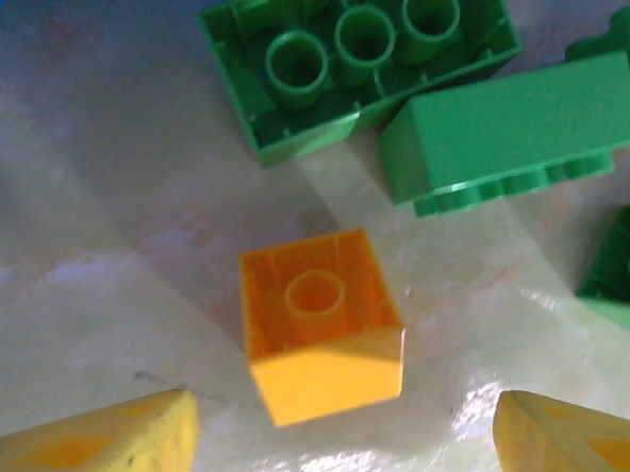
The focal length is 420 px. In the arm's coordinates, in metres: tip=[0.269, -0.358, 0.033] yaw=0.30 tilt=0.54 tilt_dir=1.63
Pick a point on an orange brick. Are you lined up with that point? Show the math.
Orange brick: pixel (320, 324)
Going straight down, the gripper lands at: (345, 385)
Gap right in the image ≈ -0.006 m
Gap up in the image ≈ 0.014 m
Image right, in the arm's axes = (cos(yaw), sin(yaw)) = (cos(0.30), sin(0.30)) = (0.955, 0.296)
Image up, in the arm's axes = (-sin(yaw), cos(yaw)) = (-0.296, 0.955)
Move = gap right * image right + gap up * image up = -0.006 * (0.955, 0.296) + 0.014 * (-0.296, 0.955) = (-0.010, 0.012) m
New position = tip + move = (0.269, -0.358) + (-0.010, 0.012) = (0.259, -0.346) m
Length of the move = sqrt((-0.010)^2 + 0.012^2) = 0.016 m
Lined up (within 0.02 m)? 0.016 < 0.02, so yes
